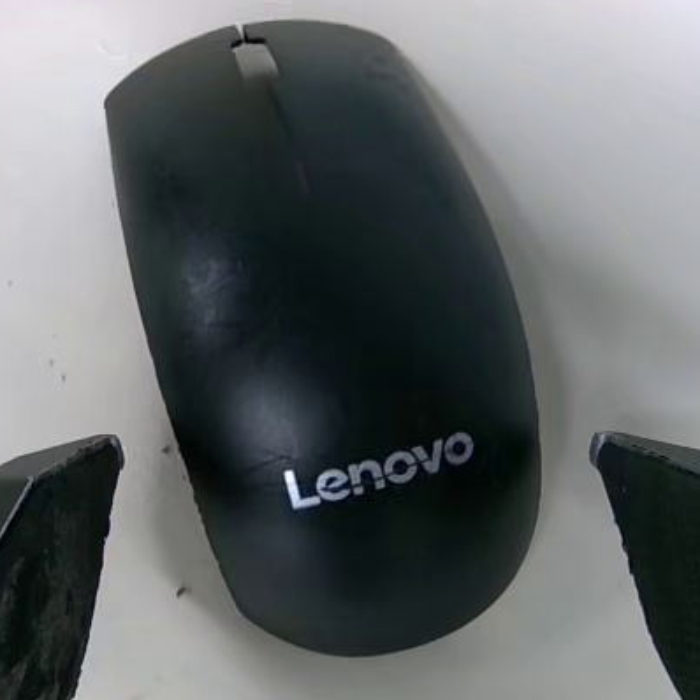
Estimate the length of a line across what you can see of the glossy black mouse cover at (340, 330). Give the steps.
Physical size ≈ 5.6 cm
Edges: (160, 387), (507, 278)
Apparent size = √((507 − 160)² + (387 − 278)²) = 364 px
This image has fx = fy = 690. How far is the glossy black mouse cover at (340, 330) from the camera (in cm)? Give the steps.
Distance = focal length × physical size / apparent size = 690 × 5.6 / 364 = 10.6 cm
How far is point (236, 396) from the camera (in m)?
0.097
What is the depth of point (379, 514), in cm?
9.2
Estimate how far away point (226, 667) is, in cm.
10.5
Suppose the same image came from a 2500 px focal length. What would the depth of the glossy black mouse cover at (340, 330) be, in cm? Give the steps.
Distance = focal length × physical size / apparent size = 2500 × 5.6 / 364 = 38.5 cm
